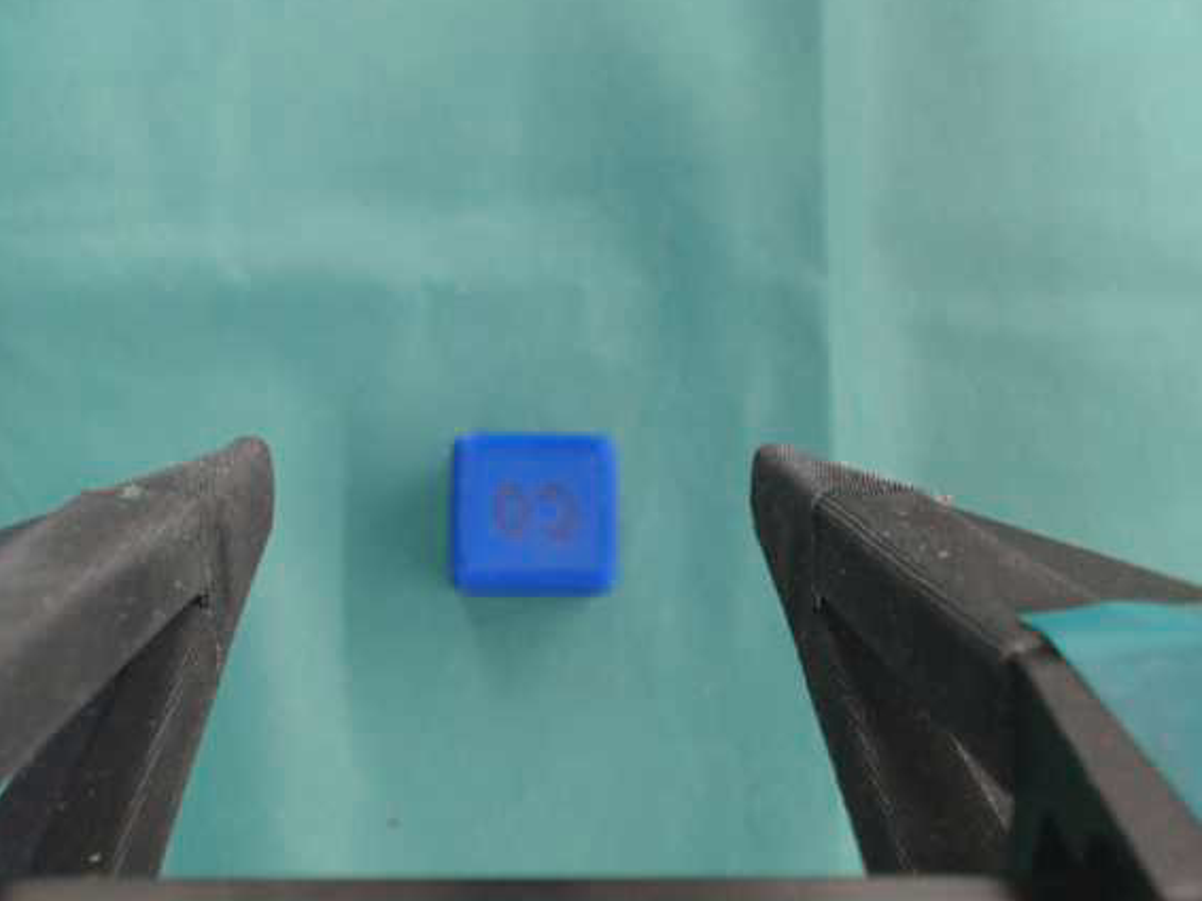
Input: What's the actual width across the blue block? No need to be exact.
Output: Roughly 39 mm
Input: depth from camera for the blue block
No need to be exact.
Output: Roughly 315 mm
